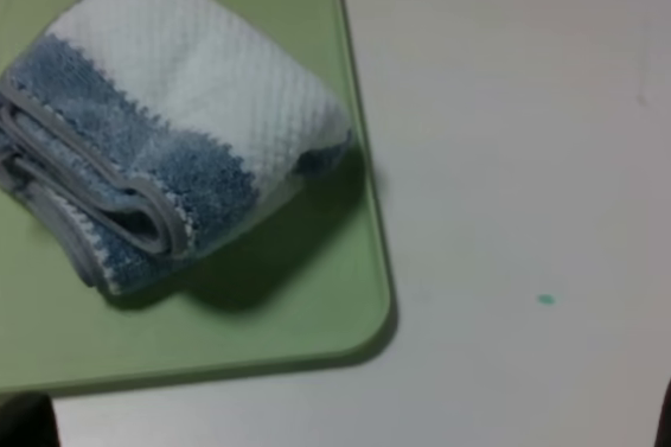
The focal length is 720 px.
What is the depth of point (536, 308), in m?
0.396
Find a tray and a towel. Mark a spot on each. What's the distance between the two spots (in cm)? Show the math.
Tray: at (293, 297), depth ≈ 39.9 cm
Towel: at (153, 126), depth ≈ 36.3 cm
Gap in the image plane ≈ 11.2 cm
Depth gap = 39.9 − 36.3 = 3.6 cm
Total distance = √(gap in the image plane² + depth gap²) = √(11.2² + 3.6²) = 11.8 cm
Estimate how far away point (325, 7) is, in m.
0.531
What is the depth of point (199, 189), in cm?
34.5
